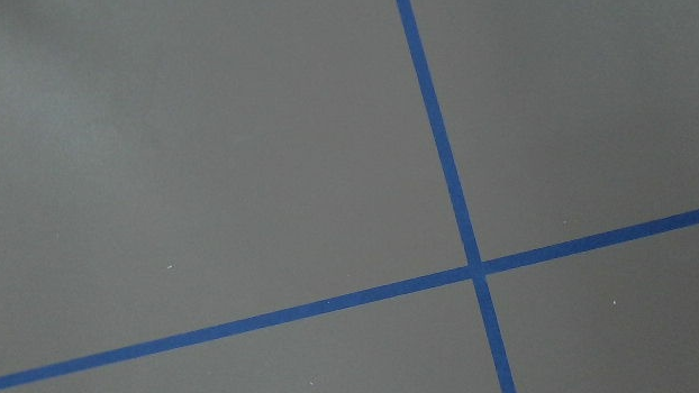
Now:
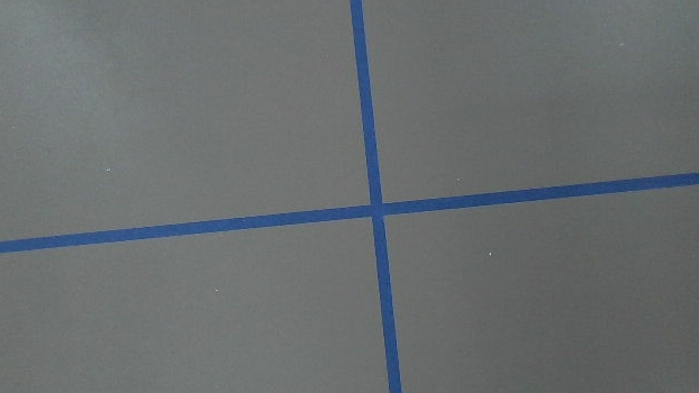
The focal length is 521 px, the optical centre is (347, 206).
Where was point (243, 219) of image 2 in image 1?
[326, 301]
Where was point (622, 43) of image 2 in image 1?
out of view
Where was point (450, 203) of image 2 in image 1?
[559, 251]
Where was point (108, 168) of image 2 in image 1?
[167, 266]
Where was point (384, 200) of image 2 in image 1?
[483, 258]
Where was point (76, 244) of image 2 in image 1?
[147, 354]
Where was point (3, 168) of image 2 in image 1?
[52, 282]
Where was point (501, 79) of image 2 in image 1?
[597, 98]
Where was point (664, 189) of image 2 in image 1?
out of view
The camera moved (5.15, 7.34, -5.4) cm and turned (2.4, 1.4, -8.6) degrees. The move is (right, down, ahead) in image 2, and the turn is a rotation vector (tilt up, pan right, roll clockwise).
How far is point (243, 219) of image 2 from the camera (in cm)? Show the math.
Match in image 1: (326, 301)
Lens distortion: small
Without the rotation = (326, 301) rotated by (-2.4, -1.4, 8.6) degrees = (297, 319)
Disparity in y = 319 - 219 = 100 px
Pixels from centre = 319 - 206 = 113 px
Depth = (focal length × move down - pixels from centre × move ahead) / disparity = (521 × 7.34 - 113 × (-5.4)) / 100 = (3824.14 - (-610.2)) / 100 = 4434.34 / 100 = 44.3 cm
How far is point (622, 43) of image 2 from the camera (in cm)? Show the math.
Match in image 1: out of view, so can't triangulate
Estimated depth ≈ 44.5 cm
